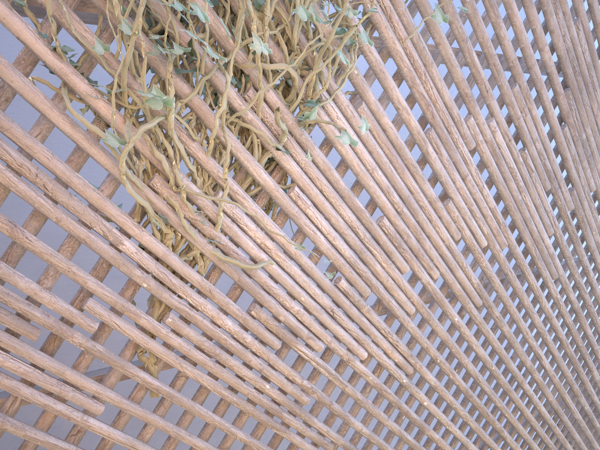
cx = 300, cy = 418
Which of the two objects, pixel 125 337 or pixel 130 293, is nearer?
pixel 130 293

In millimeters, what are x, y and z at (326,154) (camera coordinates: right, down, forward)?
(76, -753, 1372)

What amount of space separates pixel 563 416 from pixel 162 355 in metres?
2.17

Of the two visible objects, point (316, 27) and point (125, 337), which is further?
point (125, 337)

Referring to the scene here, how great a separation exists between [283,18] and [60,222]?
2.34 ft

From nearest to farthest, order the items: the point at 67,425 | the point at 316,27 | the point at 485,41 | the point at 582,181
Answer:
the point at 316,27 < the point at 485,41 < the point at 582,181 < the point at 67,425

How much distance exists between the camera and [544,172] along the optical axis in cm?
186

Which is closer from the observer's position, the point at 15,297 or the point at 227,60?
the point at 15,297

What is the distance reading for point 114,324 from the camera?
112 centimetres

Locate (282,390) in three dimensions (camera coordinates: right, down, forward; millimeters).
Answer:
(-56, -89, 1517)

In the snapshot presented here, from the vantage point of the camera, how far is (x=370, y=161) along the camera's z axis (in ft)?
4.56

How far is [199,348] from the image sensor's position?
1.32m

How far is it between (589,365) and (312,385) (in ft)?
5.96

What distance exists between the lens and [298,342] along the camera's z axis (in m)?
1.43

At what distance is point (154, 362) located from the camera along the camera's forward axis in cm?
122

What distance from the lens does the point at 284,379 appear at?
4.71 ft

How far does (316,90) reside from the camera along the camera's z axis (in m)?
1.22

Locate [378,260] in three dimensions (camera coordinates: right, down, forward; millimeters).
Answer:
(247, -501, 1524)

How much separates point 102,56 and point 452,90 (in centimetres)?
276

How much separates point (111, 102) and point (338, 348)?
2.78ft

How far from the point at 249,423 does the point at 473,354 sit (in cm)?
192

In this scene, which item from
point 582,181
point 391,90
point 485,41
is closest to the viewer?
point 391,90

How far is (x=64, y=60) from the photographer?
0.93 m
